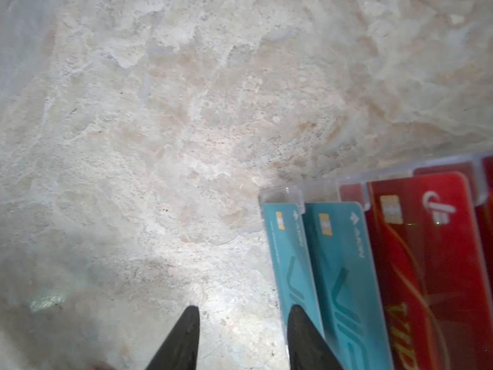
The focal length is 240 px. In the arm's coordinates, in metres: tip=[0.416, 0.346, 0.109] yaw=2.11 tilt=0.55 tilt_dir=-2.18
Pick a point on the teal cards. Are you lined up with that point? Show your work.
Teal cards: pixel (341, 278)
Spot straight below the gripper: (265, 258)
Gap right in the image ≈ 0.044 m
Gap up in the image ≈ 0.007 m, ignoring height (the point only appears below the landing spot because of the viewpoint)
Image right, in the arm's axes = (cos(yaw), sin(yaw)) = (cos(2.11), sin(2.11)) = (-0.513, 0.858)
Image up, in the arm's axes = (-sin(yaw), cos(yaw)) = (-0.858, -0.513)
Move = gap right × image right + gap up × image up = 0.044 × (-0.513, 0.858) + 0.007 × (-0.858, -0.513) = (-0.029, 0.034) m
New position = tip + move = (0.416, 0.346) + (-0.029, 0.034) = (0.387, 0.380) m
Distance to move = √((-0.029)² + 0.034²) = 0.045 m
Lined up (within 0.02 m)? 0.045 ≥ 0.02, so no
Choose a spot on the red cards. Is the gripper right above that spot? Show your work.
Red cards: pixel (426, 267)
Spot straight below the gripper: (265, 258)
Gap right in the image ≈ 0.069 m
Gap up in the image ≈ 0.022 m, ignoring height (the point only appears below the landing spot because of the viewpoint)
Image right, in the arm's axes = (cos(yaw), sin(yaw)) = (cos(2.11), sin(2.11)) = (-0.513, 0.858)
Image up, in the arm's axes = (-sin(yaw), cos(yaw)) = (-0.858, -0.513)
Move = gap right × image right + gap up × image up = 0.069 × (-0.513, 0.858) + 0.022 × (-0.858, -0.513) = (-0.054, 0.048) m
New position = tip + move = (0.416, 0.346) + (-0.054, 0.048) = (0.362, 0.394) m
Distance to move = √((-0.054)² + 0.048²) = 0.072 m
Lined up (within 0.02 m)? 0.072 ≥ 0.02, so no
